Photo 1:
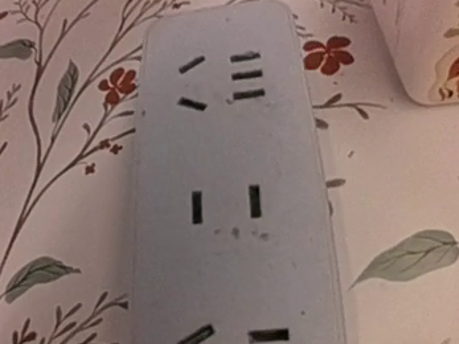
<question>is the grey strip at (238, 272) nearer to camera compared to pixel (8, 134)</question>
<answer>Yes.</answer>
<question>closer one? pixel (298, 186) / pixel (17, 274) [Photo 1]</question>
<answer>Pixel (298, 186).</answer>
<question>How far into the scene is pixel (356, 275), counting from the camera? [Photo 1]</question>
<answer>4.4 in.</answer>
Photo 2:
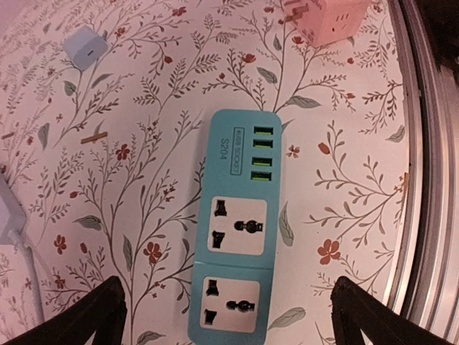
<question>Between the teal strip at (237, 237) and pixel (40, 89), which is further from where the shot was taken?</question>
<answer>Pixel (40, 89).</answer>
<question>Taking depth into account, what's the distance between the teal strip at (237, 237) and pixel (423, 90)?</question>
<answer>10.3 in.</answer>
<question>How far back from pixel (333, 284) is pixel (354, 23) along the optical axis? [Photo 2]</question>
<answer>1.5 in.</answer>
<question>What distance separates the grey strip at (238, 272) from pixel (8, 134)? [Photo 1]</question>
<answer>4.5 in.</answer>
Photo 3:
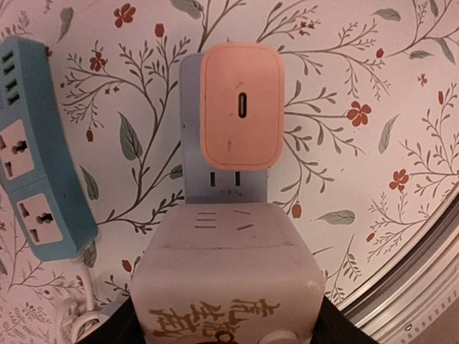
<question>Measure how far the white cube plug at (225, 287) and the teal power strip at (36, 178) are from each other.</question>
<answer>5.4 in.</answer>
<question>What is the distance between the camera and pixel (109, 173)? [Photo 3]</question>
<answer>6.0 in.</answer>
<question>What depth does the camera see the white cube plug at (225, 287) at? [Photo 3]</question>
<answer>2.3 in.</answer>
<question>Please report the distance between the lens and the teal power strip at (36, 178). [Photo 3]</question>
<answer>4.8 in.</answer>
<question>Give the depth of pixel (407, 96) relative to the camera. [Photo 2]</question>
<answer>7.6 in.</answer>
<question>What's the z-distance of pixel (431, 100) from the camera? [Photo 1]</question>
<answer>4.9 in.</answer>
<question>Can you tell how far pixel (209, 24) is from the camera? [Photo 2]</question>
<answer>9.2 in.</answer>
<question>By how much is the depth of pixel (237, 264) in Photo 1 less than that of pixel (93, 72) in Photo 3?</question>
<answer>1.9 in.</answer>
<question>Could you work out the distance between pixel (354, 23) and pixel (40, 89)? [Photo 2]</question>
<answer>14.6 in.</answer>
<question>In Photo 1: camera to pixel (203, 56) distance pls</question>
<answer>4.6 in.</answer>
